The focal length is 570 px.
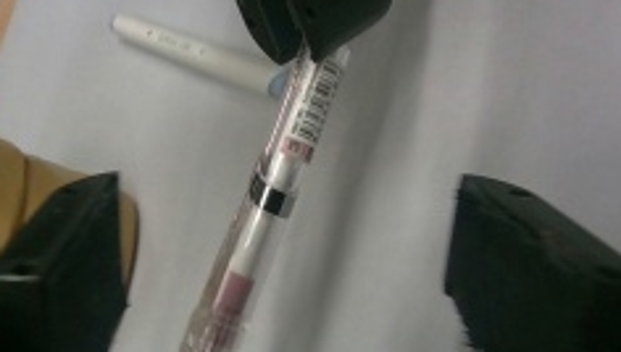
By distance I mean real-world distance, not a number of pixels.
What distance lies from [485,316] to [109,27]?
0.971ft

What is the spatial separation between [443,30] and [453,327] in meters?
0.094

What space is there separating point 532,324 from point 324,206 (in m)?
0.116

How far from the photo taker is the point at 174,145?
9.90 inches

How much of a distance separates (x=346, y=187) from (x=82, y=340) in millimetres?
121

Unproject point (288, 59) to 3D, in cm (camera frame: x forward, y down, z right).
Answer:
(13.7, -2.8, -0.6)

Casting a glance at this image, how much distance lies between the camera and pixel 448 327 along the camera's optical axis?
0.157 m

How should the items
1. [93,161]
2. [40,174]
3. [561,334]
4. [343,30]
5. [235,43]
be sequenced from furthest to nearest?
[93,161] → [235,43] → [40,174] → [343,30] → [561,334]

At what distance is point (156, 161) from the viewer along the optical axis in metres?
0.255

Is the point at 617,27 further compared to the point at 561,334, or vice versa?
the point at 617,27

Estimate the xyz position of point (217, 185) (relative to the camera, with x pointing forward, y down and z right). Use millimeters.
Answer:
(227, 4, -38)

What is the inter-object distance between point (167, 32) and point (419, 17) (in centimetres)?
12.4

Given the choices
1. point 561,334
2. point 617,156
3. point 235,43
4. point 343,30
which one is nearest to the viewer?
point 561,334

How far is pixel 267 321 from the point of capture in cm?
19.0

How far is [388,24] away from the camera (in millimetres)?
205

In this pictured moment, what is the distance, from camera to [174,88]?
10.49 inches

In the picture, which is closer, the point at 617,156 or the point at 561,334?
the point at 561,334

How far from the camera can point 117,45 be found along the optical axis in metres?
0.313

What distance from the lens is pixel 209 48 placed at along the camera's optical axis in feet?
0.792

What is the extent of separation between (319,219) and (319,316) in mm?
32

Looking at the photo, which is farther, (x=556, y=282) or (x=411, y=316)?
(x=411, y=316)

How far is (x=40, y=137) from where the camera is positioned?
0.330 meters

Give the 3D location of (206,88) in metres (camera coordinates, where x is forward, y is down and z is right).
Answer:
(0.252, -0.039, -0.047)
